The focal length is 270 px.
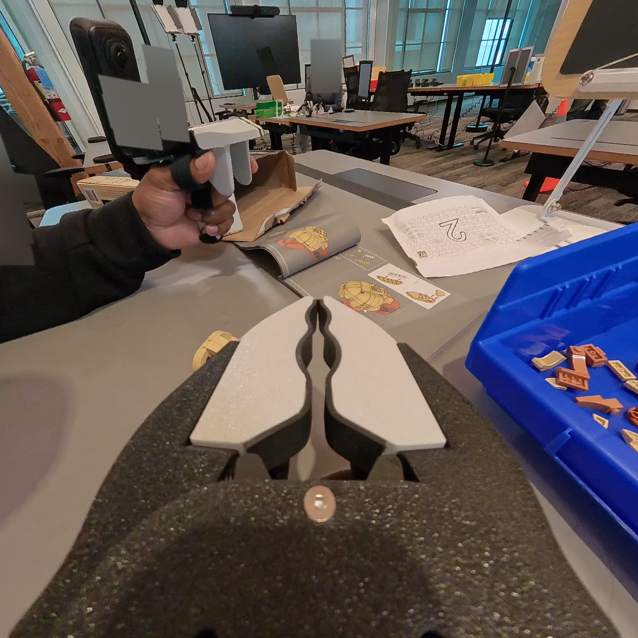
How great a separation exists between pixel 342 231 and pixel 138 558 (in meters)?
0.35

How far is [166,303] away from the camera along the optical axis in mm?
315

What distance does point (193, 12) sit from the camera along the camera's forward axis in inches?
145.75

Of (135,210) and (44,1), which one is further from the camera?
(44,1)

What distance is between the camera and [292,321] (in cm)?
10.6

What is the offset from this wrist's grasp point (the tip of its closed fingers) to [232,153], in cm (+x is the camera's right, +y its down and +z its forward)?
(-9.0, -16.3, 13.4)

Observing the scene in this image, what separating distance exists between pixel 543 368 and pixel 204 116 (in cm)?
535.9

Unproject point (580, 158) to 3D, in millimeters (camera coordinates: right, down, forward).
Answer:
(344, -212, 353)

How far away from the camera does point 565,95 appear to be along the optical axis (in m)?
0.34

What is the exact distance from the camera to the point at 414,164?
3.70 metres

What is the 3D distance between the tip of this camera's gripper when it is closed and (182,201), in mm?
230

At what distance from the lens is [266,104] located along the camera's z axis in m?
3.40

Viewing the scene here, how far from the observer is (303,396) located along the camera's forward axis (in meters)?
0.07

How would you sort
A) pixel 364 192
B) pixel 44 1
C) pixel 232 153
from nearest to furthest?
pixel 232 153, pixel 364 192, pixel 44 1

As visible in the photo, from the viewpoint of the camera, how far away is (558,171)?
1.29 metres

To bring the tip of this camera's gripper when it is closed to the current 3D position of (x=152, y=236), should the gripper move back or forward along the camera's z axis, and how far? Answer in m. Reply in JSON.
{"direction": "forward", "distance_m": 0.158}

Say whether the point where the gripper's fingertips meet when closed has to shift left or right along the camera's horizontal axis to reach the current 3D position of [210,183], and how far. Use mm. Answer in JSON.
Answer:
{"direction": "left", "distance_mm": 115}

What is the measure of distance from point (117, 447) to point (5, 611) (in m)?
0.08

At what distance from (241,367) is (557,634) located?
0.08 meters

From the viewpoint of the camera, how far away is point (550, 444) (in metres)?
0.14

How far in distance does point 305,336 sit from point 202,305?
245 mm

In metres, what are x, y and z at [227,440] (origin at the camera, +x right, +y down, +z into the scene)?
(-0.022, 0.029, 0.064)

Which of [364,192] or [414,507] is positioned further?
[364,192]

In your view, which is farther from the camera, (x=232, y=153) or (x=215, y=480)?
(x=232, y=153)

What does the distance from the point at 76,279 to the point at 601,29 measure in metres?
0.65

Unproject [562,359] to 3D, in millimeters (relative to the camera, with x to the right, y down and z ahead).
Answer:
(185, 31, 204)

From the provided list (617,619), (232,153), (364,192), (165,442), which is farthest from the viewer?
(364,192)
